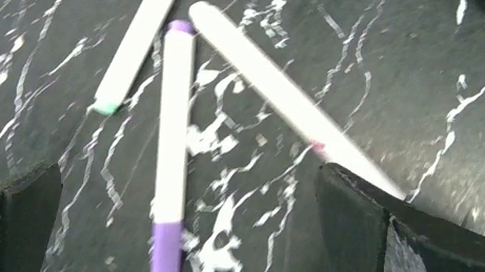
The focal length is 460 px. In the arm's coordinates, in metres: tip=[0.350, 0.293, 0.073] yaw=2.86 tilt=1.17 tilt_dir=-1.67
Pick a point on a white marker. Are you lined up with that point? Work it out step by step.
White marker: at (268, 79)
Spot straight below the gripper: (239, 187)
Error right in the picture ≈ 0.018 m
Error up in the picture ≈ 0.044 m
Picture right, in the arm's axes = (cos(yaw), sin(yaw)) = (cos(2.86), sin(2.86)) = (-0.961, 0.278)
Picture up, in the arm's axes = (-sin(yaw), cos(yaw)) = (-0.278, -0.961)
Move = error right × picture right + error up × picture up = 0.018 × (-0.961, 0.278) + 0.044 × (-0.278, -0.961) = (-0.030, -0.037) m
Target = tip + move = (0.350, 0.293) + (-0.030, -0.037) = (0.320, 0.256) m
Length of the move = √((-0.030)² + (-0.037)²) = 0.048 m
Lined up (within 0.02 m)? 0.048 ≥ 0.02, so no
